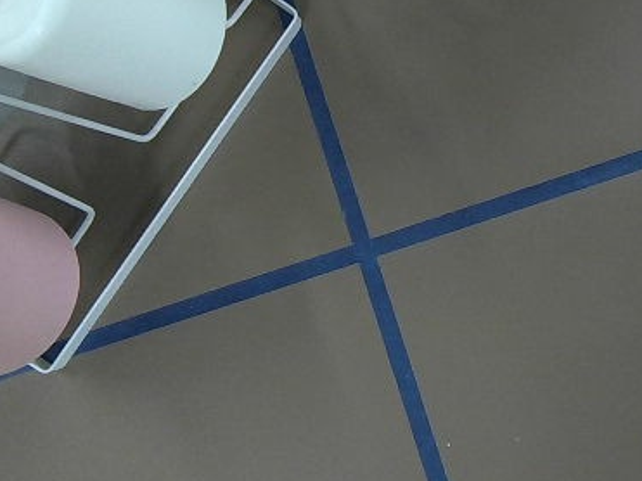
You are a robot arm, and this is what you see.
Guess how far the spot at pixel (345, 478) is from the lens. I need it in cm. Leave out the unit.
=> 42.3
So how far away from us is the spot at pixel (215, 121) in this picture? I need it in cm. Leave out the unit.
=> 43.8
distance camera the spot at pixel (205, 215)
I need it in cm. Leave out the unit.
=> 43.8
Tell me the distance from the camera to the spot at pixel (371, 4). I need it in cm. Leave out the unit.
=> 42.8
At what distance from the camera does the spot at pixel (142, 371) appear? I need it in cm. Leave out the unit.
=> 44.0
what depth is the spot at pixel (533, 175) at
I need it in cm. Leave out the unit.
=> 41.3
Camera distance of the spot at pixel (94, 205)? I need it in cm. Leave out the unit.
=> 44.7
